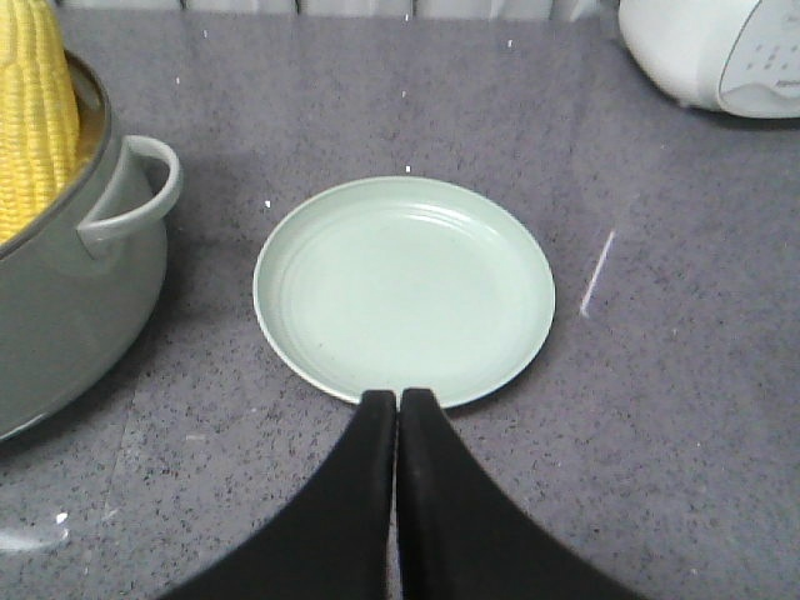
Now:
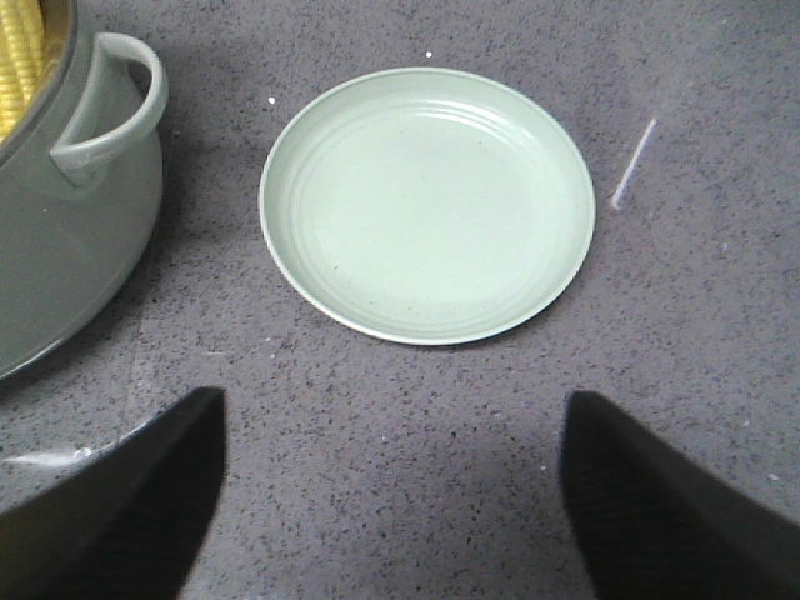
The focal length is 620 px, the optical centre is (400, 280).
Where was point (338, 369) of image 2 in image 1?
[319, 438]
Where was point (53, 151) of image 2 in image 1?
[79, 227]
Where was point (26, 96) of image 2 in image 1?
[58, 185]
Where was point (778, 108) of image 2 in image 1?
[714, 215]
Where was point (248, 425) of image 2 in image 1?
[230, 490]
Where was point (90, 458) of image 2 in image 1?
[74, 524]
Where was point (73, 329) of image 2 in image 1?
[72, 394]
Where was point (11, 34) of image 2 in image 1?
[53, 133]
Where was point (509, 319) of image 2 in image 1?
[477, 390]
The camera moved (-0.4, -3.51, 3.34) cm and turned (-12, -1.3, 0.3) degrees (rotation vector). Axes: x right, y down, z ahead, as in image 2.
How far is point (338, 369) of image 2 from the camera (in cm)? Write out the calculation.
In image 1: (319, 438)
Lens distortion: small
Corrected for the turn = (319, 438) rotated by (12, 1.3, -0.3) degrees = (336, 305)
Parallax in y = 305 - 369 = -64 px
Pixels from centre = 305 - 280 = 25 px
Depth = (focal length * move down - pixels from centre * move ahead) / parallax = (620 * (-3.51) - 25 * 3.34) / (-64) = (-2176.2 - 83.5) / (-64) = -2259.7 / (-64) = 35.3 cm
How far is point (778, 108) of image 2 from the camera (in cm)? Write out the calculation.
In image 1: (714, 215)
Lens distortion: small
Corrected for the turn = (714, 215) rotated by (12, 1.3, -0.3) degrees = (746, 75)
Parallax in y = 75 - 108 = -33 px
Pixels from centre = 75 - 280 = -205 px
Depth = (focal length * move down - pixels from centre * move ahead) / parallax = (620 * (-3.51) - (-205) * 3.34) / (-33) = (-2176.2 - (-684.7)) / (-33) = -1491.5 / (-33) = 45.2 cm
